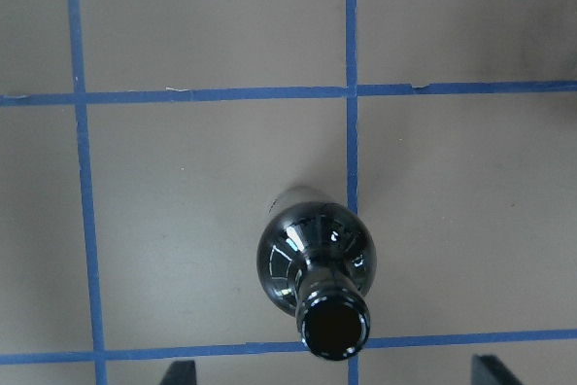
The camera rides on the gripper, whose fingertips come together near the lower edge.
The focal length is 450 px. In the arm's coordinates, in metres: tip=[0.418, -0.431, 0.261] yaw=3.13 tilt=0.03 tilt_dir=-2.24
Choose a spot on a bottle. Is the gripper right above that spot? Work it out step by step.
Bottle: at (316, 255)
Spot straight below the gripper: (328, 353)
Error right in the picture: about 0.000 m
Error up in the picture: about 0.025 m
Picture right, in the arm's axes = (cos(yaw), sin(yaw)) = (cos(3.13), sin(3.13)) = (-1.000, 0.012)
Picture up, in the arm's axes = (-sin(yaw), cos(yaw)) = (-0.012, -1.000)
Move = error right * picture right + error up * picture up = 0.000 * (-1.000, 0.012) + 0.025 * (-0.012, -1.000) = (0.000, -0.025) m
Target = tip + move = (0.418, -0.431) + (0.000, -0.025) = (0.418, -0.456) m
Length of the move = sqrt(0.000^2 + (-0.025)^2) = 0.025 m
Lined up (within 0.02 m)? 0.025 >= 0.02, so no
